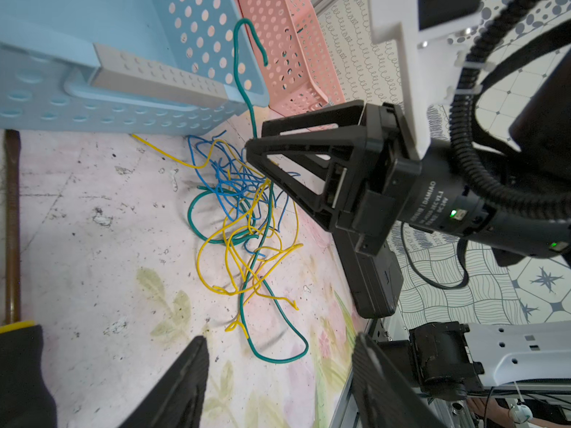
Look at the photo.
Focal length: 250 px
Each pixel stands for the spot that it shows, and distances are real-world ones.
The distance from the spot at (201,21) to the spot at (39,231) is 21.0 cm.
The spot at (201,21) is at a depth of 22.7 cm.
Looking through the camera, the spot at (39,231) is about 13.0 cm away.
The distance between the camera and the spot at (327,122) comes out to 18.3 cm.
Between the spot at (405,33) and the spot at (120,282), the one closer to the camera is the spot at (405,33).
The spot at (137,341) is at a depth of 15.2 cm.
The spot at (316,348) has a depth from the camera of 31.3 cm.
